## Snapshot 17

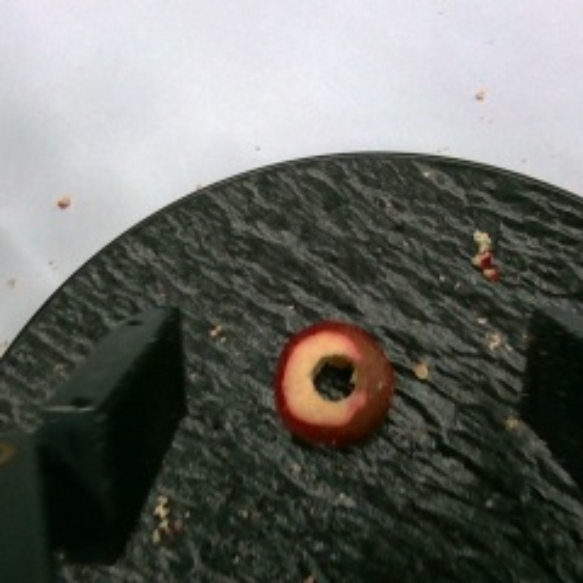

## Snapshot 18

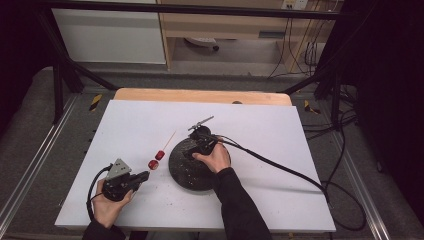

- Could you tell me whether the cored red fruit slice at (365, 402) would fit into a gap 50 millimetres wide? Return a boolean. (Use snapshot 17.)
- True
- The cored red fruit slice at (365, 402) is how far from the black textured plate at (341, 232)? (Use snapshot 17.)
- 48 millimetres.
